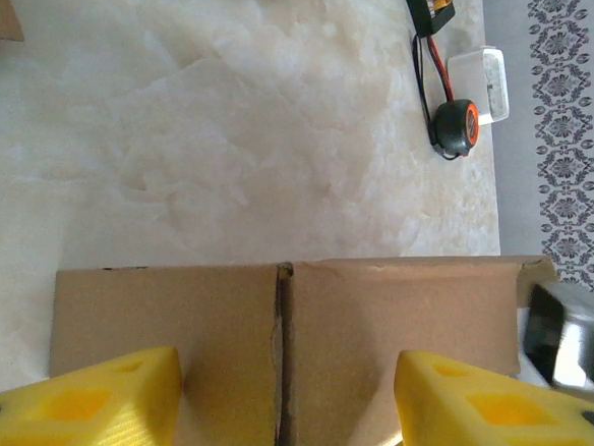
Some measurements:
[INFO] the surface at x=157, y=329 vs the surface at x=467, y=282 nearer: The surface at x=157, y=329
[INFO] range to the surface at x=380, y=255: 37 cm
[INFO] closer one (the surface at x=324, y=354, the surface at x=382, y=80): The surface at x=324, y=354
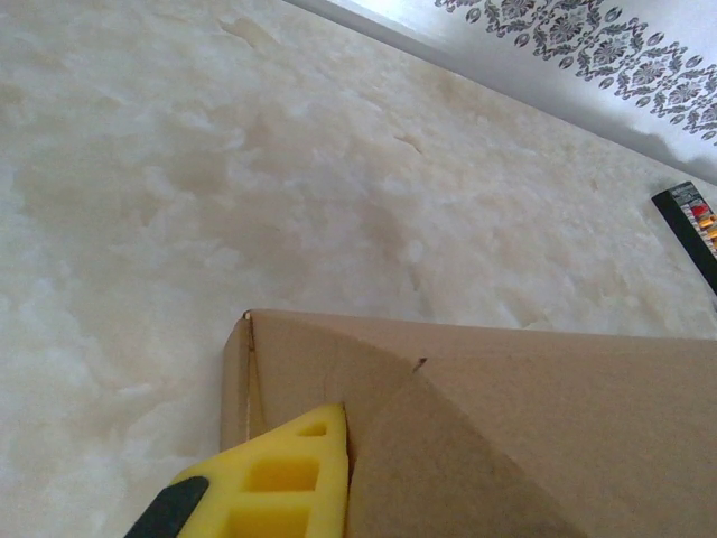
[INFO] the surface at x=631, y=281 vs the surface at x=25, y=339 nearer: The surface at x=25, y=339
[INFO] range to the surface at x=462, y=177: 38 cm
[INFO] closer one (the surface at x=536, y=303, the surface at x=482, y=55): The surface at x=536, y=303
